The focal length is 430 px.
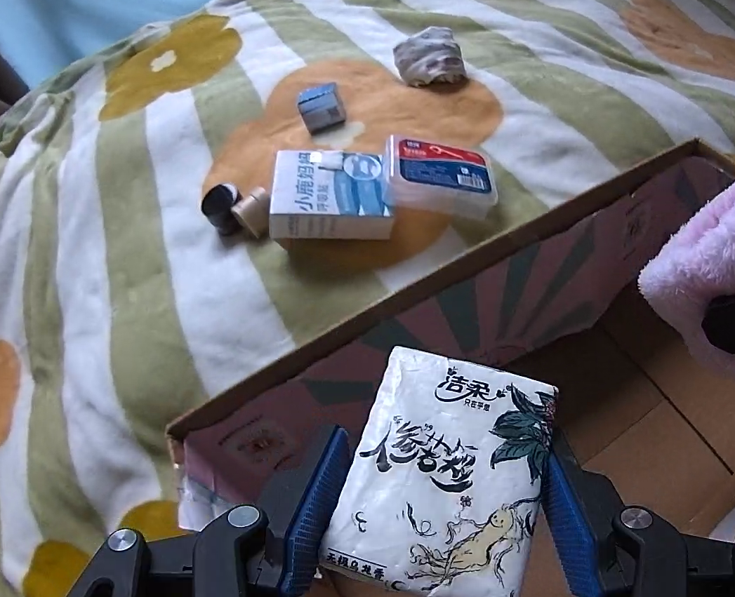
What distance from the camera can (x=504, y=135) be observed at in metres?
0.330

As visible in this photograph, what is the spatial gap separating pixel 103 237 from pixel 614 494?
1.519 feet

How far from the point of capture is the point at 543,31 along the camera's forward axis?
401 mm

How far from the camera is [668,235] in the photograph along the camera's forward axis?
0.753ft

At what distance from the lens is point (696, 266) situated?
94 mm

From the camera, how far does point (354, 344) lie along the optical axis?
0.576 ft

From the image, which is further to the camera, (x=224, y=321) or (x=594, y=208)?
(x=224, y=321)

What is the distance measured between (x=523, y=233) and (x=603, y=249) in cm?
5.5

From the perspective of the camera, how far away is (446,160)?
28.9 centimetres

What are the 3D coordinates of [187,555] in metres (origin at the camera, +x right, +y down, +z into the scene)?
(-0.038, 0.049, 0.070)

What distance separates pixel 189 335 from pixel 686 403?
32.3cm

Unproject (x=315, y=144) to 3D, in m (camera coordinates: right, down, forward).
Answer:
(-0.050, -0.139, 0.374)

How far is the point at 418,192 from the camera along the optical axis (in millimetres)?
278

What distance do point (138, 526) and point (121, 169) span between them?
1.208 feet

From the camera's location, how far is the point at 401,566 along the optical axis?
79 millimetres

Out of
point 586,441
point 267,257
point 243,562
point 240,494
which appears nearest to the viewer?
point 243,562

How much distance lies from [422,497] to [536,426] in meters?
0.034

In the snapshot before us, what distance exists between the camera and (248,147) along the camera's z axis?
40.4 cm

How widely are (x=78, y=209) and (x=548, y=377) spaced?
1.596 feet

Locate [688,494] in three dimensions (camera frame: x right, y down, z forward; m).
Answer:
(0.167, 0.105, 0.165)

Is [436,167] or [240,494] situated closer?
[240,494]

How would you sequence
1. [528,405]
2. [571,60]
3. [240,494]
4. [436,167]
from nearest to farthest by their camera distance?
1. [528,405]
2. [240,494]
3. [436,167]
4. [571,60]

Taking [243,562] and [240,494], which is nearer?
[243,562]
